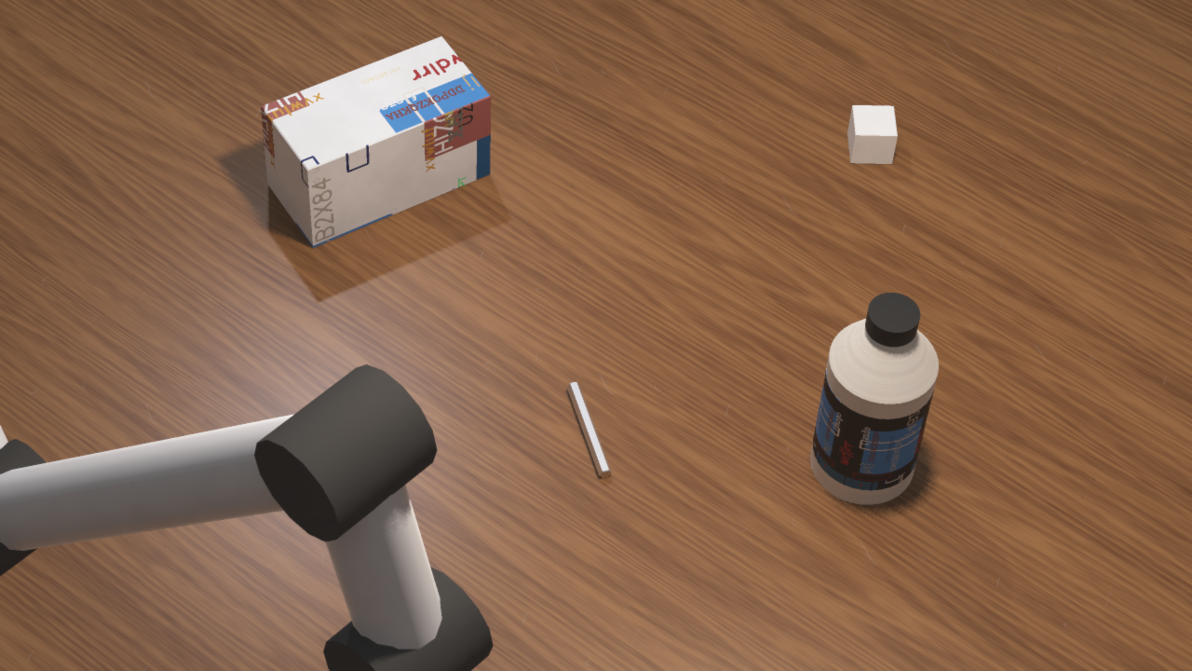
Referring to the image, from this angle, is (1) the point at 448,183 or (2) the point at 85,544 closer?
(2) the point at 85,544

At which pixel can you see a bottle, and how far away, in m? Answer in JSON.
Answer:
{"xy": [874, 403], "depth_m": 1.384}

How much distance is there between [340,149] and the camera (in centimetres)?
152.6

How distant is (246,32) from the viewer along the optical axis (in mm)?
1698

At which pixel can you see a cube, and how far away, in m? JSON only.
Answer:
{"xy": [872, 134], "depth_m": 1.620}

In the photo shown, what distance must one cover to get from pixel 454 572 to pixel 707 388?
0.210m

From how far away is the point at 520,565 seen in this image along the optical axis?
142.1 centimetres

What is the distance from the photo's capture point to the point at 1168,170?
165.0 centimetres

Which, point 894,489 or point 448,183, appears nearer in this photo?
point 894,489

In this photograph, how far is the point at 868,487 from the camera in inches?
56.92

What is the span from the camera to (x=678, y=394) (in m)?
1.507

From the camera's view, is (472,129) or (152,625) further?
(472,129)

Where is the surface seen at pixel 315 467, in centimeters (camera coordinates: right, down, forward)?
(-12.2, 5.7, 104.0)

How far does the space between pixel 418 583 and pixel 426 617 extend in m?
0.021

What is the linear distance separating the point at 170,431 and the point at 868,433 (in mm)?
426

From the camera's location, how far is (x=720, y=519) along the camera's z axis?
1448 millimetres

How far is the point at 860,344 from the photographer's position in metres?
1.382

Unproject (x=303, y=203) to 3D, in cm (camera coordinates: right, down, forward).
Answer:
(-18.9, -8.5, 155.1)

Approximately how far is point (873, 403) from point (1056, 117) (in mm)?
386
